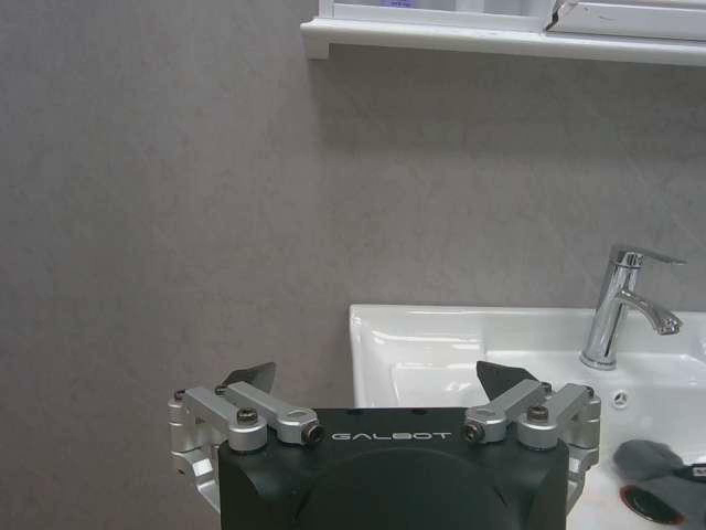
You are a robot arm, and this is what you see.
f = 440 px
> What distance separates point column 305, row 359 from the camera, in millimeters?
Approx. 717 mm
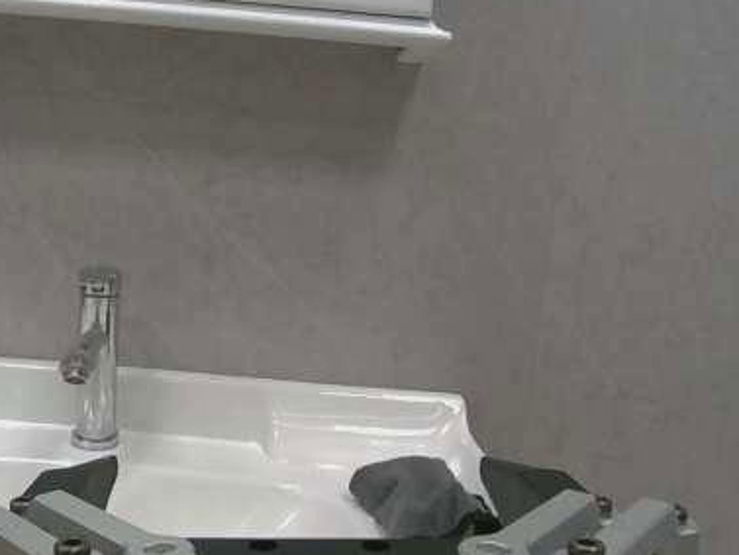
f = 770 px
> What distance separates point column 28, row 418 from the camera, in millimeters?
Approx. 791 mm
